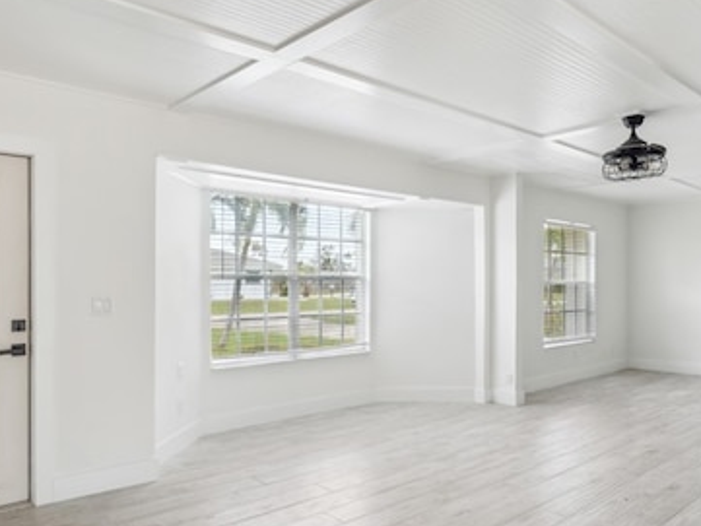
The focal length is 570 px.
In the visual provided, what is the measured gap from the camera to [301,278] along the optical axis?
5945 mm

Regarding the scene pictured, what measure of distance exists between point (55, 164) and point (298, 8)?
2010mm

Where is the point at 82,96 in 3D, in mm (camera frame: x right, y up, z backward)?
(-1701, 1056, -3774)

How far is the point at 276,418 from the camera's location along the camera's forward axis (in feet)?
18.2

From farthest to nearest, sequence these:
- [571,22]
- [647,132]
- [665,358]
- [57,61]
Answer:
[665,358]
[647,132]
[57,61]
[571,22]

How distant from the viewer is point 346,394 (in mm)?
6128

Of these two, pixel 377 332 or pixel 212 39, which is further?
pixel 377 332

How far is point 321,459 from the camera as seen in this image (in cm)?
434

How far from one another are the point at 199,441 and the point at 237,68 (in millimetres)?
3164

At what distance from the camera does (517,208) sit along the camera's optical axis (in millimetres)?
6258

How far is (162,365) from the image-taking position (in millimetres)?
4508

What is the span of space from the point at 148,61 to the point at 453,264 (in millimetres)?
4141

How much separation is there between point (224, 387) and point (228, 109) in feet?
8.32

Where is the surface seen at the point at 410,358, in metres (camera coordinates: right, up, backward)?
(0.70, -1.10, -6.41)

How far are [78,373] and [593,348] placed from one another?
689 centimetres

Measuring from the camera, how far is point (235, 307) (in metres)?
5.48

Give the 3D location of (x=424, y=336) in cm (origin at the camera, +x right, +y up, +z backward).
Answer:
(85, -85, -640)

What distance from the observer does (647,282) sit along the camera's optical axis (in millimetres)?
8620

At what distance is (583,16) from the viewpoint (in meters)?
2.57

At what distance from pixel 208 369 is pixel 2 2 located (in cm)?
334

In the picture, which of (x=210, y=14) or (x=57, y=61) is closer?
(x=210, y=14)

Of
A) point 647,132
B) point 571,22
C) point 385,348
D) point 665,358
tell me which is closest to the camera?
point 571,22

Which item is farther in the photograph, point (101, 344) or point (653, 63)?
point (101, 344)
